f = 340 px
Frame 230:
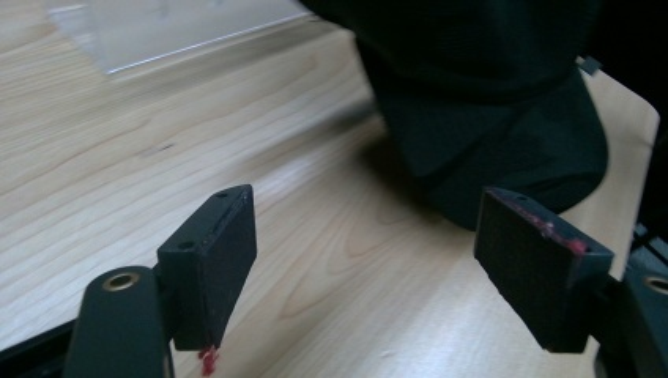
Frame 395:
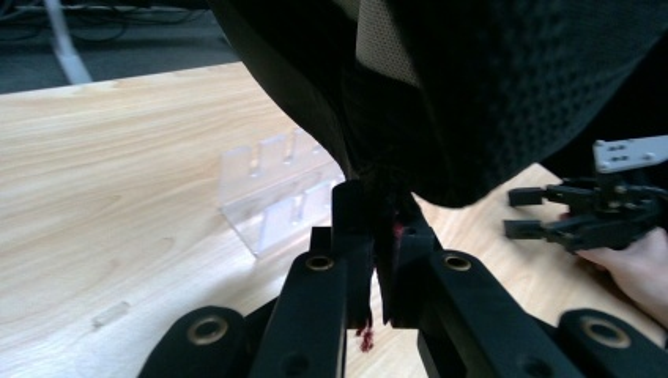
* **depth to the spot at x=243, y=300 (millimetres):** 371
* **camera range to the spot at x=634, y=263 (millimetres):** 407
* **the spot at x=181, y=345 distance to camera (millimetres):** 55
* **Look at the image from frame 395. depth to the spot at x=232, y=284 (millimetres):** 375
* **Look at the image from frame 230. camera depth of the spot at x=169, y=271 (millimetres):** 66
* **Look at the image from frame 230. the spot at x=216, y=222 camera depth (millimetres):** 76
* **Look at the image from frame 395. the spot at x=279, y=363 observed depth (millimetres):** 50
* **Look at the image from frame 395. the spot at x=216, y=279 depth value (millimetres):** 365
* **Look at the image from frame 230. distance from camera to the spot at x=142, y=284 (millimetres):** 62
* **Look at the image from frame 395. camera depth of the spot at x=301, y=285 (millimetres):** 67
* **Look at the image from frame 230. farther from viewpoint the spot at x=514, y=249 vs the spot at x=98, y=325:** spot at x=514, y=249
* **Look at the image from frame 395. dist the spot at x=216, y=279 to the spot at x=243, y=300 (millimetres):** 36
